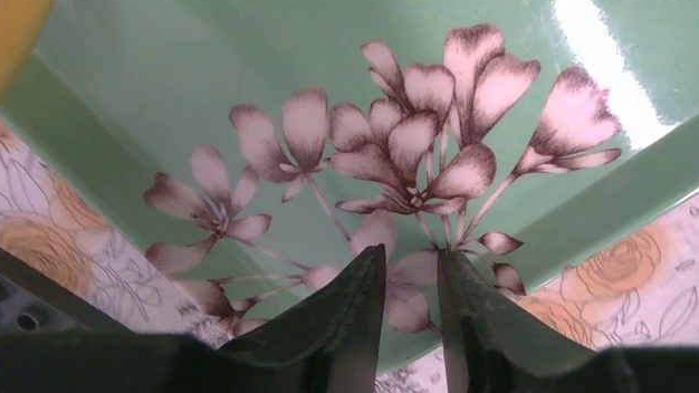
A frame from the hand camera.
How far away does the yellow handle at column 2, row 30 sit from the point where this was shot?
I'd say 8.8 centimeters.
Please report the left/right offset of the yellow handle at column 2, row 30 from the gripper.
Around 7.5 centimeters to the left.
